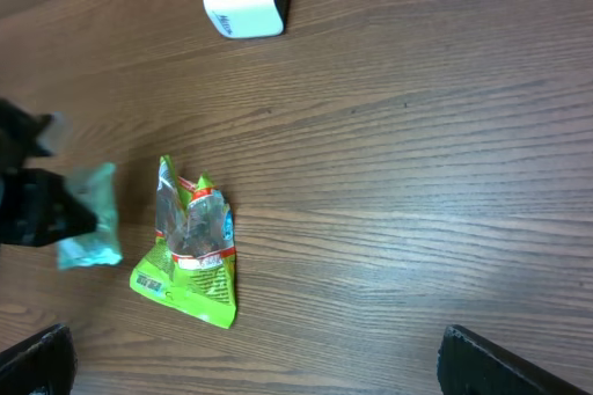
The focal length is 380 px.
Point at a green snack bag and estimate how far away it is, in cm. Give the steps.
Position in the image: (182, 277)
Endpoints: (179, 309), (211, 182)
Span in the image = √((211 - 179)² + (309 - 182)²) = 131 px
Real span ≈ 15.3 cm
Distance = focal length × real span / span in the image = 380 × 15.3 / 131 = 44.4 cm
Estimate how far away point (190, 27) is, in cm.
52.1
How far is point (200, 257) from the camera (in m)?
0.40
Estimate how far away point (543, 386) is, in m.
0.06
